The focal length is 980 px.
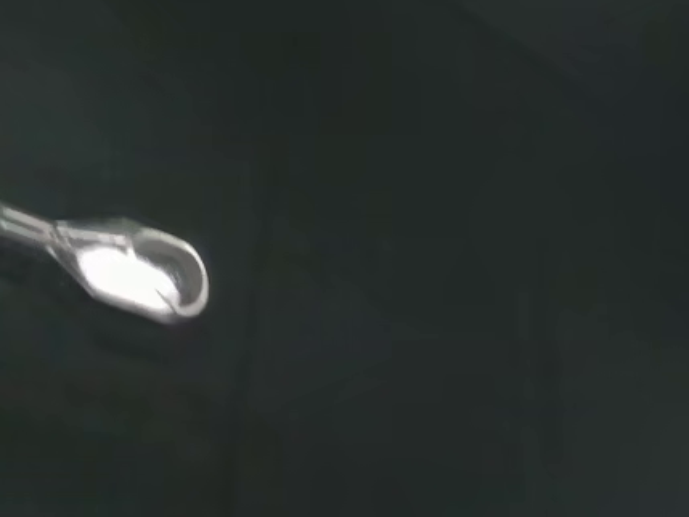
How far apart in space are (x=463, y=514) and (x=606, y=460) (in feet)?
0.43

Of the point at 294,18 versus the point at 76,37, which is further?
the point at 294,18

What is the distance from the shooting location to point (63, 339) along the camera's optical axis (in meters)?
0.41

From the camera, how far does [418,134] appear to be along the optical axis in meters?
0.59

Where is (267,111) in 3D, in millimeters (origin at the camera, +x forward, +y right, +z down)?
(522, -41, -79)

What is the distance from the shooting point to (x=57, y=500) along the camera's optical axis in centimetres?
38.8

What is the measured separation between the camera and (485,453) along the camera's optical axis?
1.754ft

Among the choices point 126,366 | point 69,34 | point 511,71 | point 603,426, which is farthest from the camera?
point 511,71

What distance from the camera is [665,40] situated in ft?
2.77

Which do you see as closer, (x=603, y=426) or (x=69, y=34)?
(x=69, y=34)

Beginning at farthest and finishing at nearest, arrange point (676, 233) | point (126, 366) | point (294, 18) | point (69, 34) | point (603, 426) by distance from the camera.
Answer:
point (676, 233)
point (603, 426)
point (294, 18)
point (69, 34)
point (126, 366)

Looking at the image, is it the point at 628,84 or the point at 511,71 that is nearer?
the point at 511,71

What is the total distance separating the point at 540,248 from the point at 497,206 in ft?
0.14

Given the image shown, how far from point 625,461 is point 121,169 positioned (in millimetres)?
355

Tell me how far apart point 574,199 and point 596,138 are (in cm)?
7.2

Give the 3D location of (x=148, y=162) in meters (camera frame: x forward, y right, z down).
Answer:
(0.465, -0.092, -0.045)

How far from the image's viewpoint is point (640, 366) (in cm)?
65.0

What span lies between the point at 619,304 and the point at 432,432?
210 millimetres

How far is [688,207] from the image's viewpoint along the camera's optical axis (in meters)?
0.76

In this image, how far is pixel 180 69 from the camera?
496mm

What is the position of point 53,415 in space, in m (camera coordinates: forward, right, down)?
(0.398, -0.114, 0.061)

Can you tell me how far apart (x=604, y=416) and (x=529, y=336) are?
74mm

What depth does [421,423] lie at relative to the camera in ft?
1.69
